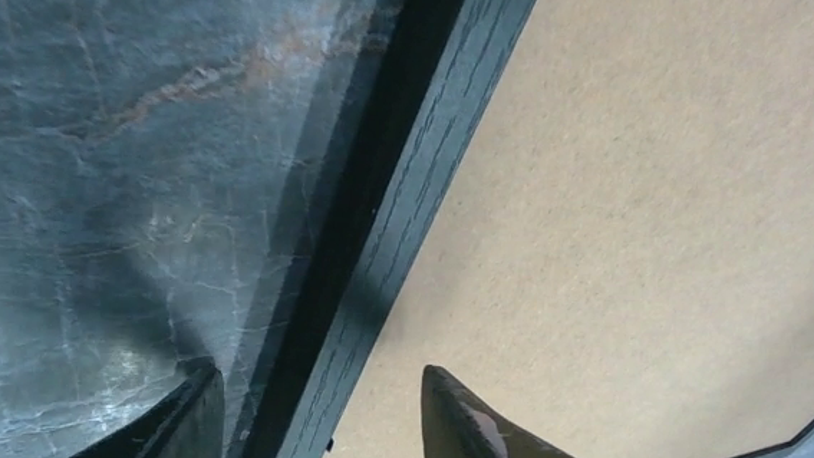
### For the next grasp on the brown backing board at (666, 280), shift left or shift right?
Right.

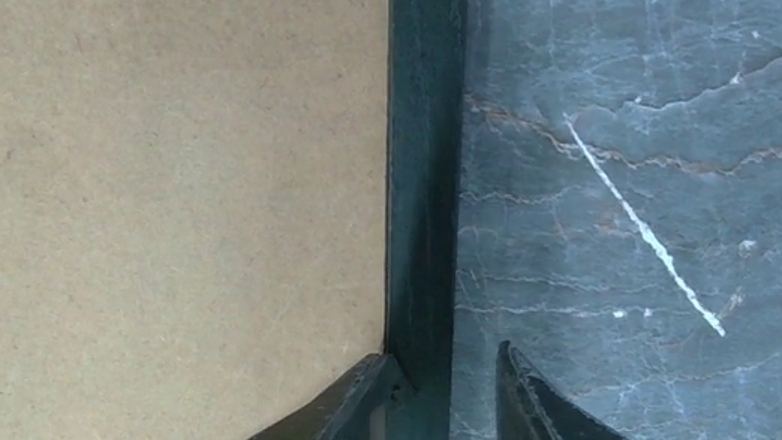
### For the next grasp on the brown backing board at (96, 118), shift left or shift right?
Left.

